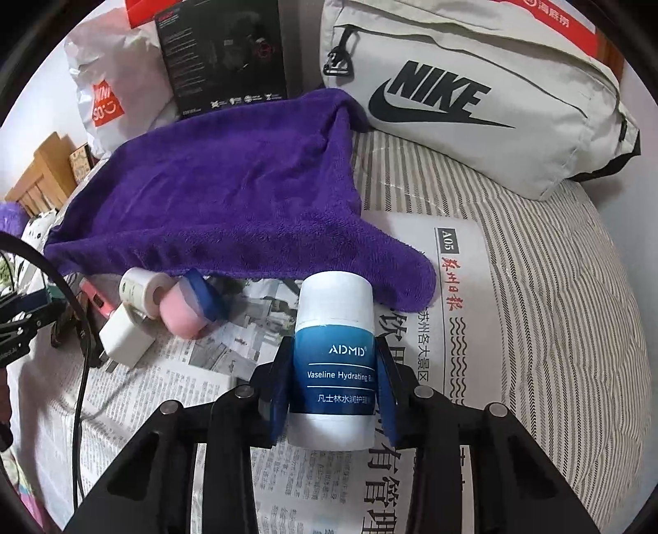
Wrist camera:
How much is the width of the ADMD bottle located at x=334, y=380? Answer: 0.031 meters
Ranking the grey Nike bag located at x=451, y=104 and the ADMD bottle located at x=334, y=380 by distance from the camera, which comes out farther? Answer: the grey Nike bag
